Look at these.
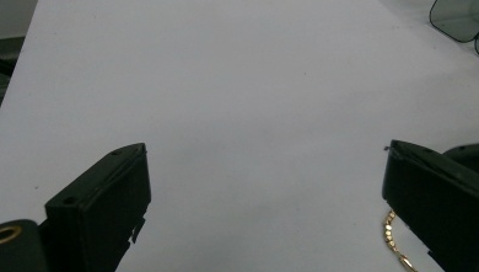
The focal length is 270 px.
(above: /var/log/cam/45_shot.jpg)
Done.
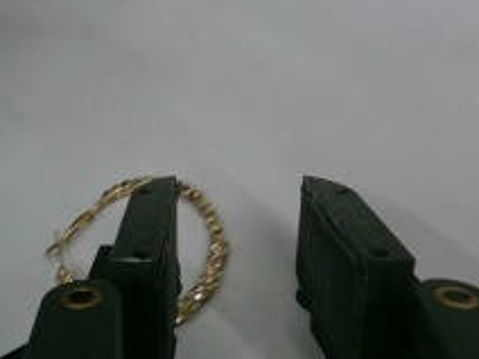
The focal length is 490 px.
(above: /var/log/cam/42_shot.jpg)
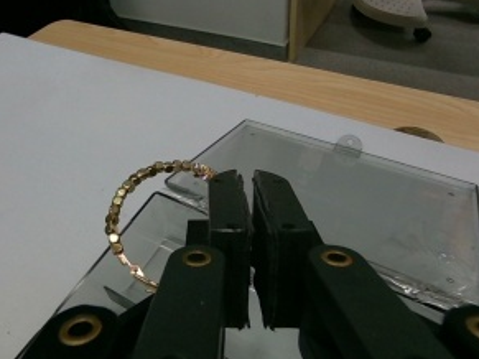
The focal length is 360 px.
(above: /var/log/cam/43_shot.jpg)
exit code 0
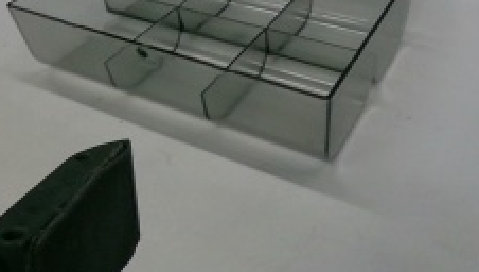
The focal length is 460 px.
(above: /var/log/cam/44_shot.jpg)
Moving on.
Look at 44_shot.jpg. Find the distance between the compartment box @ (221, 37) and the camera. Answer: Around 28.3 cm.
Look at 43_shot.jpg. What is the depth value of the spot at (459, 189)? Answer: Around 26.1 cm.
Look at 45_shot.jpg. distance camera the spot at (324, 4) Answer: Around 32.6 cm.
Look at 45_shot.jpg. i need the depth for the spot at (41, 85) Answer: Around 21.3 cm.
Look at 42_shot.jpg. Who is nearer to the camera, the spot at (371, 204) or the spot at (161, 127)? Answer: The spot at (371, 204).
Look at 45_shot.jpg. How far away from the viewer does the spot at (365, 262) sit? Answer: Around 13.4 cm.
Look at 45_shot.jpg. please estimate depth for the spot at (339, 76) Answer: Around 23.3 cm.
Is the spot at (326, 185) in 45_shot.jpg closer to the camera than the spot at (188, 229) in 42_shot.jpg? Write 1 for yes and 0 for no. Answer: 0
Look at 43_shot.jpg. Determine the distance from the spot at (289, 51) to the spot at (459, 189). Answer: Around 132.2 cm.
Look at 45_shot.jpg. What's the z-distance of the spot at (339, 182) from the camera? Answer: Around 16.5 cm.
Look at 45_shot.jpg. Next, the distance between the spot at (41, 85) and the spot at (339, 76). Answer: Around 24.9 cm.
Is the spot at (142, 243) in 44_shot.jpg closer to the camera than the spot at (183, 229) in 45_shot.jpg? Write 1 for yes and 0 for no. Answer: 0
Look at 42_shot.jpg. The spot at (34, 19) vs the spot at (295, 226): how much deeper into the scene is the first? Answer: Around 5.6 cm.
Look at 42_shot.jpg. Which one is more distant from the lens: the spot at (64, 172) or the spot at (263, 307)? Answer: The spot at (64, 172).
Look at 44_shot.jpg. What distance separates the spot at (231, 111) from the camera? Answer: Around 21.7 cm.
